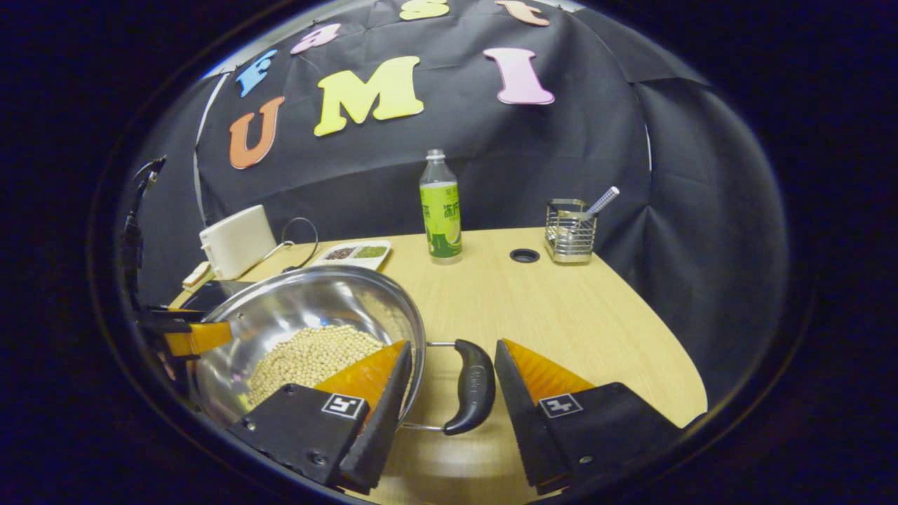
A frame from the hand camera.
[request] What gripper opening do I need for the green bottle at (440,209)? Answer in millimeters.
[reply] about 60 millimeters
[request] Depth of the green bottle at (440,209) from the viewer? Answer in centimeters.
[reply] about 34.5 centimeters
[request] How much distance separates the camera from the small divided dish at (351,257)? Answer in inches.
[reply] about 16.7 inches
